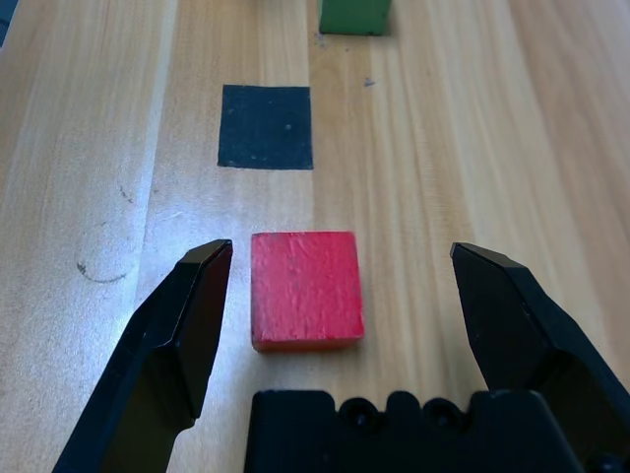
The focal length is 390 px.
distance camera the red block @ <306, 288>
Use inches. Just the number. 5.5
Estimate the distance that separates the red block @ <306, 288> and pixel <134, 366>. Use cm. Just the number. 7.4
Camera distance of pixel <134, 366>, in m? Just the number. 0.073
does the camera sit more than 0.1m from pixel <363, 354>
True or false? True.
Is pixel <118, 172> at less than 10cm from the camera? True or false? False.
